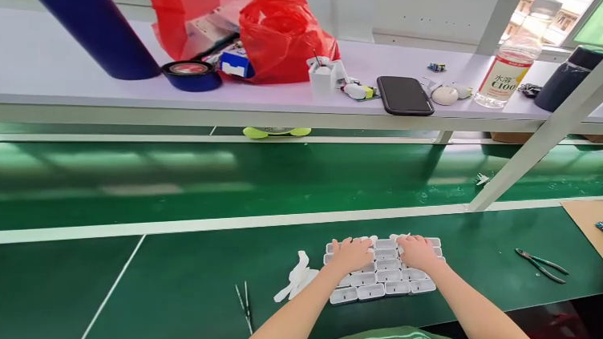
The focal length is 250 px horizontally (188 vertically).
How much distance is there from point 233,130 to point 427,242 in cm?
86.2

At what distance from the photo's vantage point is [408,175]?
33.45 inches

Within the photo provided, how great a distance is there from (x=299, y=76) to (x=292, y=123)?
585 millimetres

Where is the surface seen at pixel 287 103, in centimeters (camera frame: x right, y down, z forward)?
(-1.6, -13.7, 44.3)

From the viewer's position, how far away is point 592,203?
58.3cm

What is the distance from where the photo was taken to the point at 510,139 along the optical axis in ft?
2.918

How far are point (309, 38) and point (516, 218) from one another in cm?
82.8

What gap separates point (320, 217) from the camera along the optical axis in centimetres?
65.4

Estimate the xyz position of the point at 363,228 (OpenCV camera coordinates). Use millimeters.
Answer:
(160, 218, 680)

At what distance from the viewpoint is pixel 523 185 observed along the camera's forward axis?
735mm

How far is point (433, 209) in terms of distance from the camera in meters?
0.703

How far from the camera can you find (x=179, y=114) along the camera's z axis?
112.8cm

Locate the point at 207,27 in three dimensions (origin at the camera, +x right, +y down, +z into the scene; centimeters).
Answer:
(-12.8, -28.8, 49.2)

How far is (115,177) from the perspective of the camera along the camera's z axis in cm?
149.4

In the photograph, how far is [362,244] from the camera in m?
0.555
